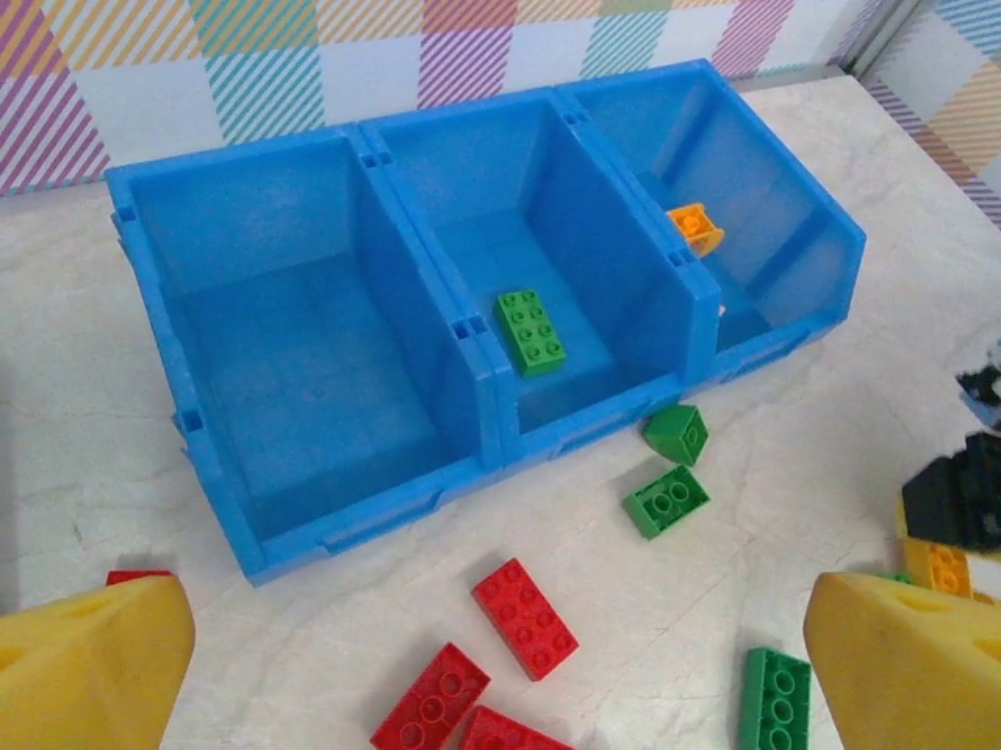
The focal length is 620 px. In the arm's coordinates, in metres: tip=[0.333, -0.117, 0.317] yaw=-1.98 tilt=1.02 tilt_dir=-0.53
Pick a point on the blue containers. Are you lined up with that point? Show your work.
Blue containers: pixel (426, 258)
Going straight down, the gripper lands at: (400, 712)
Error right in the image ≈ -0.005 m, ignoring height (the point only appears right of the landing spot because of the viewpoint)
Error up in the image ≈ 0.229 m
Image right, in the arm's axes = (cos(yaw), sin(yaw)) = (cos(-1.98), sin(-1.98)) = (-0.398, -0.917)
Image up, in the arm's axes = (-sin(yaw), cos(yaw)) = (0.917, -0.398)
Move = error right × image right + error up × image up = -0.005 × (-0.398, -0.917) + 0.229 × (0.917, -0.398) = (0.212, -0.087) m
Goal = tip + move = (0.333, -0.117) + (0.212, -0.087) = (0.545, -0.204) m
Length of the move = √(0.212² + (-0.087)²) = 0.229 m
Lined up (within 0.02 m)? 0.229 ≥ 0.02, so no
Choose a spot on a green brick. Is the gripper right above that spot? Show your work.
Green brick: pixel (532, 330)
Going straight down, the gripper lands at: (400, 712)
Error right in the image ≈ 0.080 m
Error up in the image ≈ 0.250 m
Image right, in the arm's axes = (cos(yaw), sin(yaw)) = (cos(-1.98), sin(-1.98)) = (-0.398, -0.917)
Image up, in the arm's axes = (-sin(yaw), cos(yaw)) = (0.917, -0.398)
Move = error right × image right + error up × image up = 0.080 × (-0.398, -0.917) + 0.250 × (0.917, -0.398) = (0.197, -0.173) m
Goal = tip + move = (0.333, -0.117) + (0.197, -0.173) = (0.530, -0.290) m
Length of the move = √(0.197² + (-0.173)²) = 0.262 m
Lined up (within 0.02 m)? 0.262 ≥ 0.02, so no
